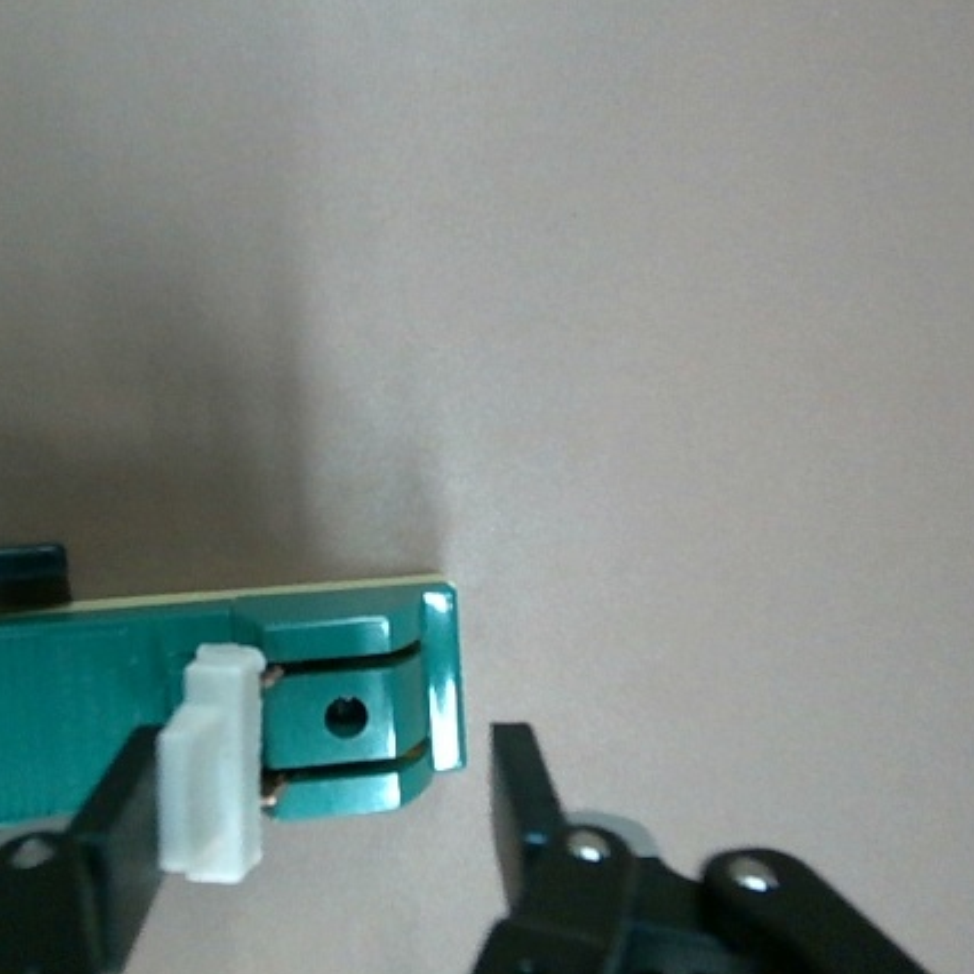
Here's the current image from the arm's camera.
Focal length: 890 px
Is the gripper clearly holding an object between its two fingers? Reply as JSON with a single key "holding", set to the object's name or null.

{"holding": null}

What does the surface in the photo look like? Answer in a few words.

A plain greyish-beige surface

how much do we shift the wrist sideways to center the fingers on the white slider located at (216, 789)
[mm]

Around 18 mm to the left.

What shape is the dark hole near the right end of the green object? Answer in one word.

Round

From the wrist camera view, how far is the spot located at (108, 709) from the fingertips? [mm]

The gap is 58 mm.

